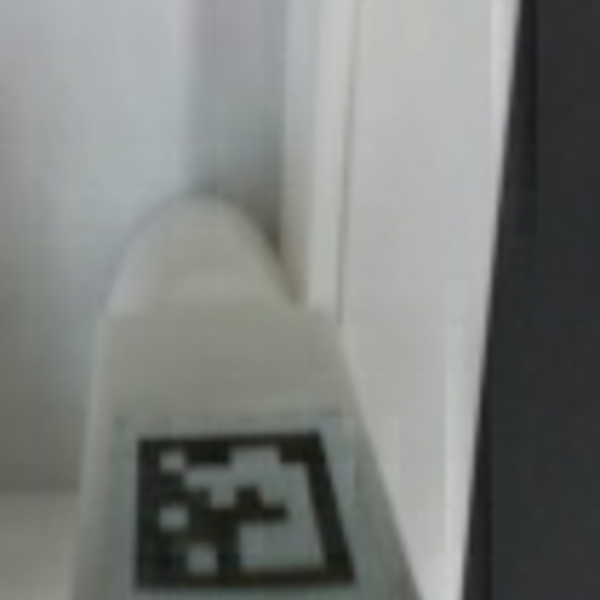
At what distance from the camera does the surface at (425, 54) appear? Measure in cm. Format: JSON -> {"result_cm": 12.6}
From this vantage point, how far off is the surface at (54, 122)? Measure in cm. Format: JSON -> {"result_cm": 14.6}
Find the depth of the surface at (500, 568). Measure in cm. Format: JSON -> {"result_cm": 17.7}
Kindly provide the distance between the surface at (37, 500) and the surface at (20, 145). Measure in cm. Format: JSON -> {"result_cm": 3.5}
Work out how far the surface at (277, 528) is from the camera's viewpoint. Measure in cm. Format: JSON -> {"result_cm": 8.2}
